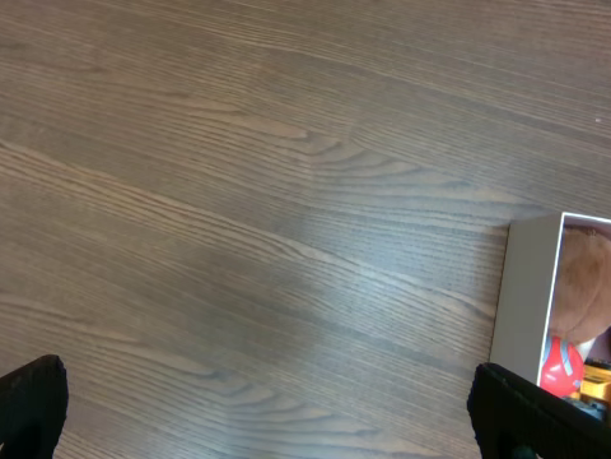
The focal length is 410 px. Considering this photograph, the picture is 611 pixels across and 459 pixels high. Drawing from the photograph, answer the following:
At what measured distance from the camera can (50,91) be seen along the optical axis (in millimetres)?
471

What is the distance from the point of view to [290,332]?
0.449 metres

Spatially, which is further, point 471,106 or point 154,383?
point 471,106

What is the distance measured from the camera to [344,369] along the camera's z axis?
446mm

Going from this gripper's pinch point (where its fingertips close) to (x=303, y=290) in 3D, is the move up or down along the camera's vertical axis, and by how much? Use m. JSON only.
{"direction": "down", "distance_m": 0.032}

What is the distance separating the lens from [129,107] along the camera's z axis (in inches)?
18.53

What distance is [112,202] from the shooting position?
45.9cm

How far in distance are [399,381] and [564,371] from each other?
0.149m

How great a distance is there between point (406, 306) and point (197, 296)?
227mm

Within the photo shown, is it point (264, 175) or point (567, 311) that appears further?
point (264, 175)

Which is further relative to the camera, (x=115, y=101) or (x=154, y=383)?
(x=115, y=101)

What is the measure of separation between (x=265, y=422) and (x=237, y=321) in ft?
0.363

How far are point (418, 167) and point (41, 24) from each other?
484 millimetres

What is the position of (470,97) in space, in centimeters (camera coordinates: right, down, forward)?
(18.4, -14.8, 47.9)

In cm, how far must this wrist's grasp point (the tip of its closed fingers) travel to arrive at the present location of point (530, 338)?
35.9

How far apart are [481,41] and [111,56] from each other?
17.03 inches

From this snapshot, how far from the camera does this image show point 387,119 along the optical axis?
47.4 centimetres

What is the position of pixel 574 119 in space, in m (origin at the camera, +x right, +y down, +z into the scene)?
(0.296, -0.122, 0.478)

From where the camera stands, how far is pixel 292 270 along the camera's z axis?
455mm

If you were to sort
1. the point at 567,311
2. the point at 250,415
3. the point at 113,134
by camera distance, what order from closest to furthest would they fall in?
the point at 567,311, the point at 250,415, the point at 113,134

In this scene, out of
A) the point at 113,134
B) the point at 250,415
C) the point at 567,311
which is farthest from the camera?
the point at 113,134

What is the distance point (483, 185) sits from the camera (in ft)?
1.538

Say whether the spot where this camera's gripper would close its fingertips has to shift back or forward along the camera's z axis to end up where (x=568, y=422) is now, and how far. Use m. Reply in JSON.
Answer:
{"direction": "back", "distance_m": 0.025}

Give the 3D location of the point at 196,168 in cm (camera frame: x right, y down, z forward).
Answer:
(-12.5, -6.9, 46.4)

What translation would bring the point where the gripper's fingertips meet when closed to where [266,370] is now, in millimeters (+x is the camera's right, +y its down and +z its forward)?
(-34, 118, 349)

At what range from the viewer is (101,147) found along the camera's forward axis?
46.5 cm

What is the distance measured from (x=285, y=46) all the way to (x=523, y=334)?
1.282 ft
